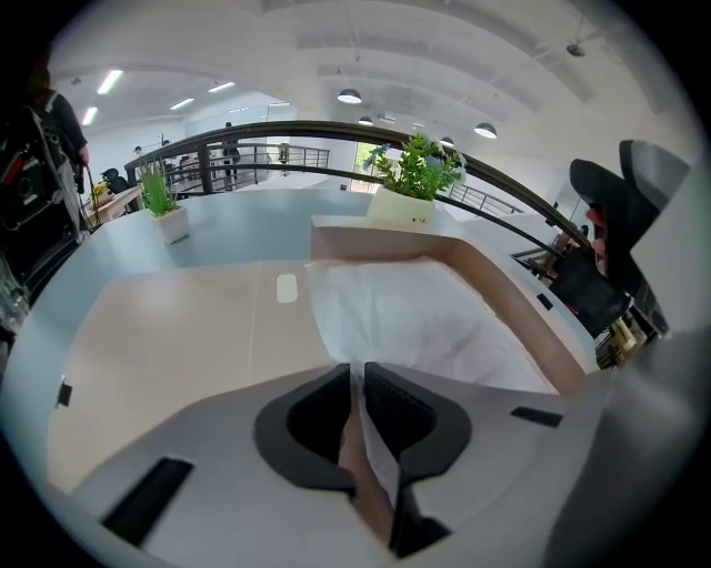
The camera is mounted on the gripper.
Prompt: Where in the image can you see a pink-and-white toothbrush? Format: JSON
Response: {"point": null}

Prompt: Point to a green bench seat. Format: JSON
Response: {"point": null}

Prompt: Give a pixel on the sheet, and its distance along the optical axis in centimetres. Format: JSON
Response: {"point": [428, 316], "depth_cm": 13.1}

